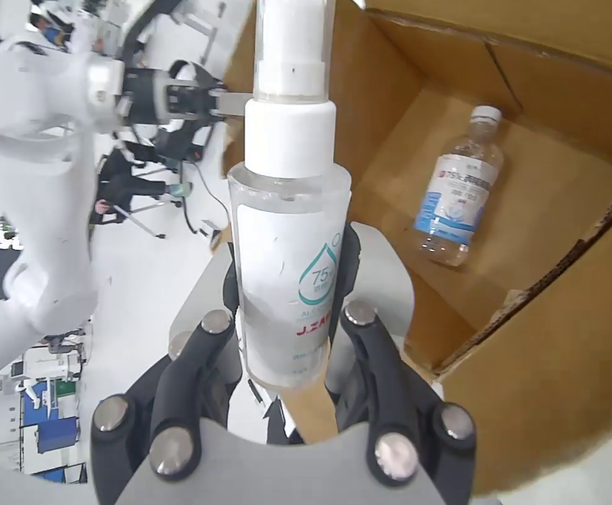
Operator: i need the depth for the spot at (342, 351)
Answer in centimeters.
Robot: About 8.6 centimeters.
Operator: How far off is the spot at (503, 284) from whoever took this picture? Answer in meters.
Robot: 0.344 meters.
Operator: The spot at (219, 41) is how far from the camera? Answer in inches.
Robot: It's 82.8 inches away.
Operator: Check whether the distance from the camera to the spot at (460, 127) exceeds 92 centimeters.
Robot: no
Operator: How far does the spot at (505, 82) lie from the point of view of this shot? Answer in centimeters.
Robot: It's about 27.9 centimeters away.
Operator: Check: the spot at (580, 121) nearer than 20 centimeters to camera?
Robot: no
